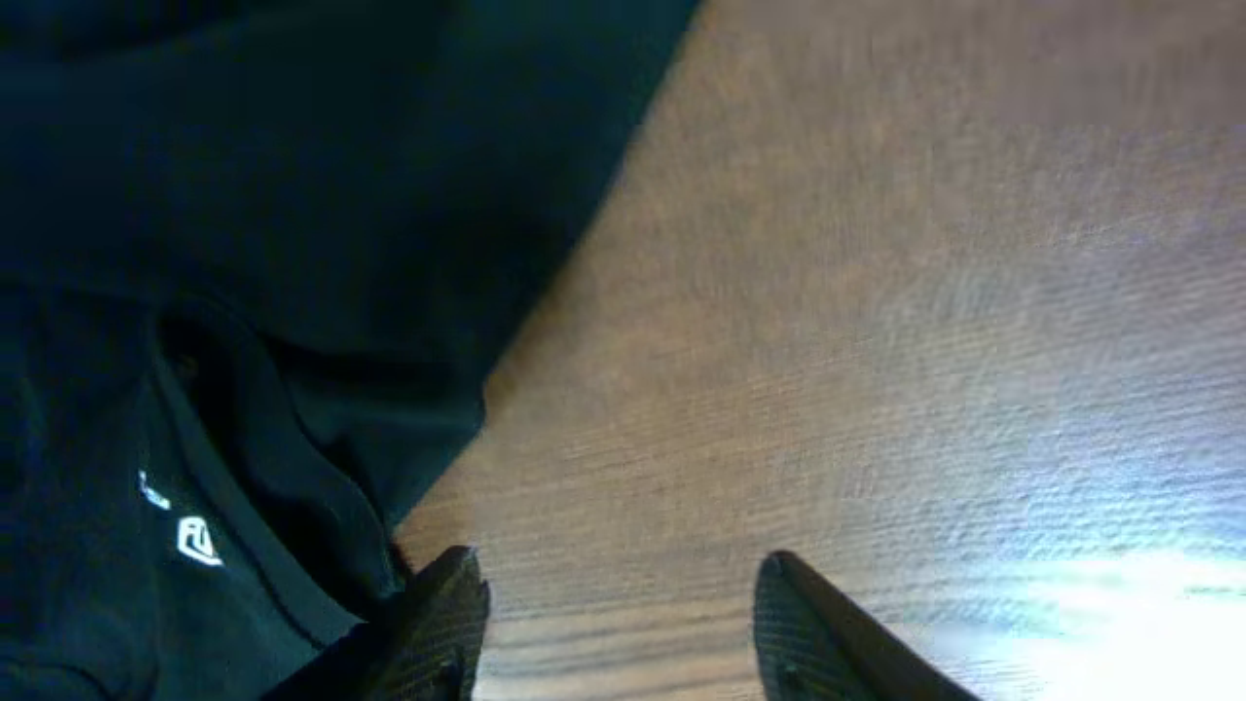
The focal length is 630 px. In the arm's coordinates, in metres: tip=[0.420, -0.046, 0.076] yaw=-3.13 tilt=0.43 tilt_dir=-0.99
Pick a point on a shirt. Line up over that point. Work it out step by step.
Shirt: at (293, 522)
Going straight down, the gripper lands at: (691, 453)
Error right in the image ~ -0.115 m
Error up in the image ~ -0.024 m
Image right, in the arm's axes = (cos(yaw), sin(yaw)) = (cos(-3.13), sin(-3.13)) = (-1.000, -0.012)
Image up, in the arm's axes = (-sin(yaw), cos(yaw)) = (0.012, -1.000)
Move = error right * image right + error up * image up = -0.115 * (-1.000, -0.012) + (-0.024) * (0.012, -1.000) = (0.115, 0.025) m
Target = tip + move = (0.420, -0.046) + (0.115, 0.025) = (0.535, -0.021) m
Distance to move = sqrt(0.115**2 + 0.025**2) = 0.118 m
Lined up to begin with (within 0.02 m)? 0.118 >= 0.02, so no
